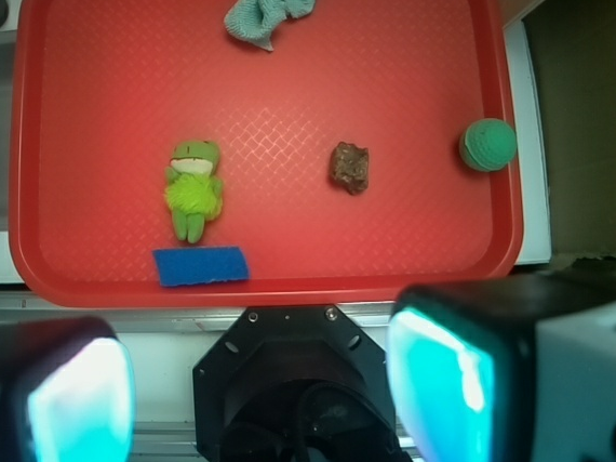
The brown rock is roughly three centimetres across.
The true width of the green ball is four centimetres.
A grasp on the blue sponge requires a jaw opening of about three centimetres.
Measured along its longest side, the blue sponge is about seven centimetres.
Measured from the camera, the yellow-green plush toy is twenty-seven centimetres away.
